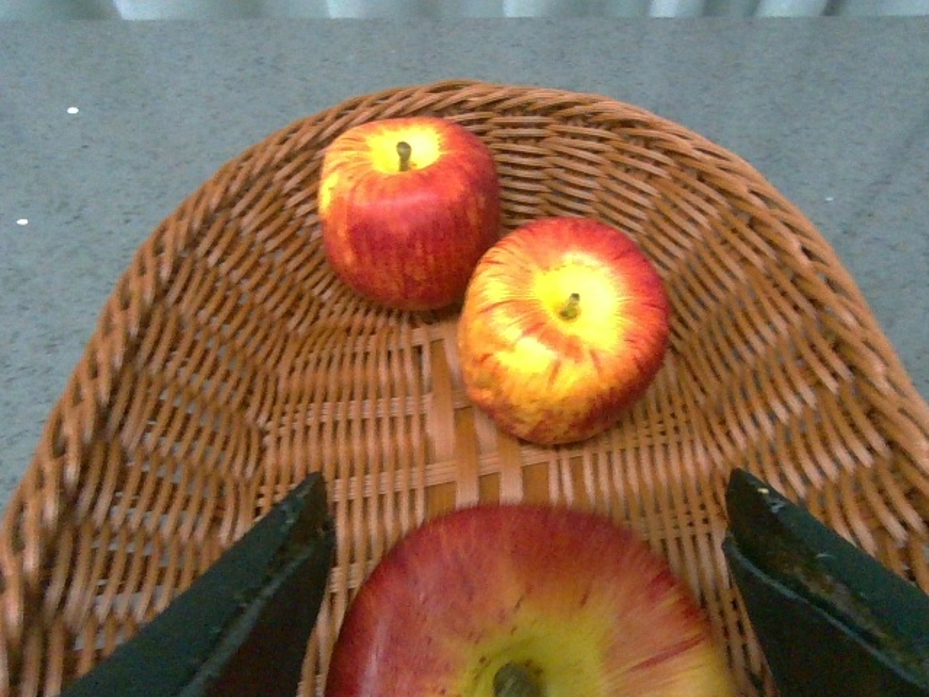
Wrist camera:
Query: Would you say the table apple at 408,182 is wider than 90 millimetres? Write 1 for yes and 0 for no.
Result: 0
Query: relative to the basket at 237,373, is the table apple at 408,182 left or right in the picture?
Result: right
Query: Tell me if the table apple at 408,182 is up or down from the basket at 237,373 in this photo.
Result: up
